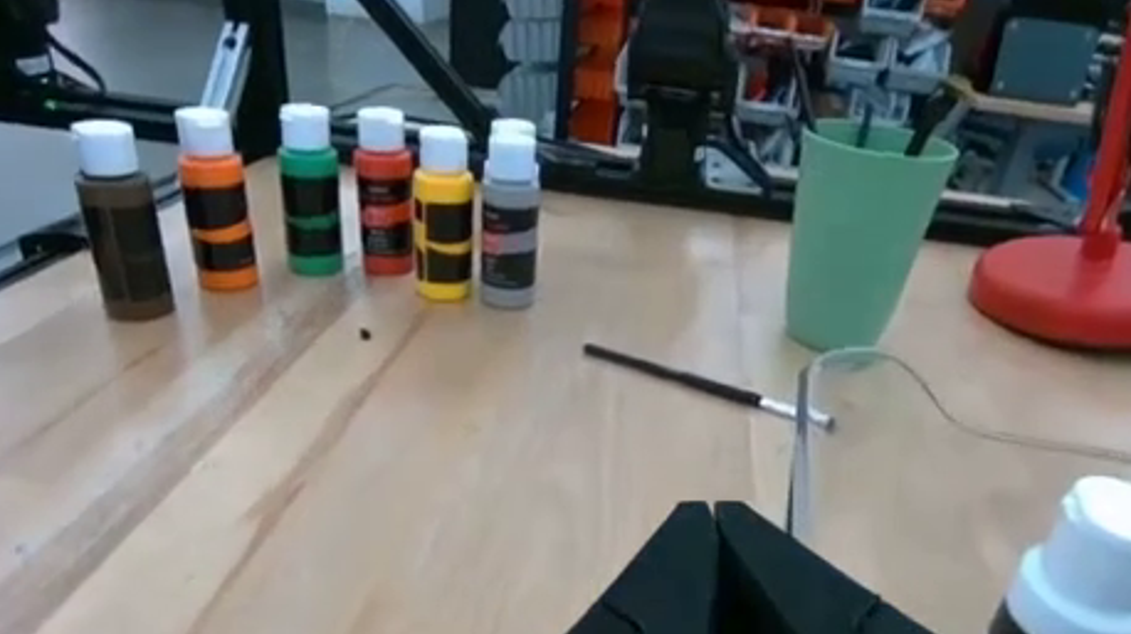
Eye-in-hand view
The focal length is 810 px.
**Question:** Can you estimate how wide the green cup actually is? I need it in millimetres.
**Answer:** 70 millimeters

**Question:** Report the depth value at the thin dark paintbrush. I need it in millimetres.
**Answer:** 439 millimeters

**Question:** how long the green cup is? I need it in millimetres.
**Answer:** 134 millimeters

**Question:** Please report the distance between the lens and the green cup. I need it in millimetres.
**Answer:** 441 millimeters

